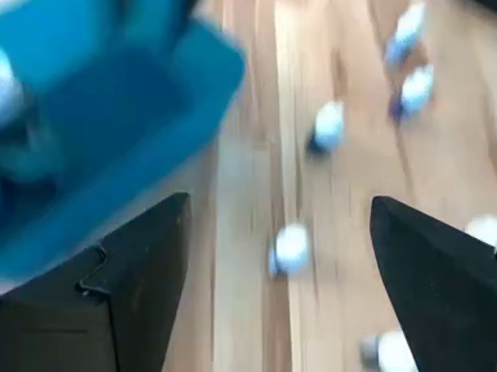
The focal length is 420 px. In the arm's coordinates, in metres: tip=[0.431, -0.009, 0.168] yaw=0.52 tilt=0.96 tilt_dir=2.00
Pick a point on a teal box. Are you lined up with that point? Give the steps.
Teal box: at (133, 103)
Spot straight below the gripper: (236, 330)
Error right in the picture ≈ -0.076 m
Error up in the picture ≈ 0.141 m
Picture right, in the arm's axes = (cos(yaw), sin(yaw)) = (cos(0.52), sin(0.52)) = (0.868, 0.497)
Picture up, in the arm's axes = (-sin(yaw), cos(yaw)) = (-0.497, 0.868)
Move = error right · picture right + error up · picture up = -0.076 · (0.868, 0.497) + 0.141 · (-0.497, 0.868) = (-0.136, 0.085) m
New position = tip + move = (0.431, -0.009) + (-0.136, 0.085) = (0.295, 0.076) m
Length of the move = √((-0.136)² + 0.085²) = 0.160 m
Lined up (within 0.02 m)? 0.160 ≥ 0.02, so no
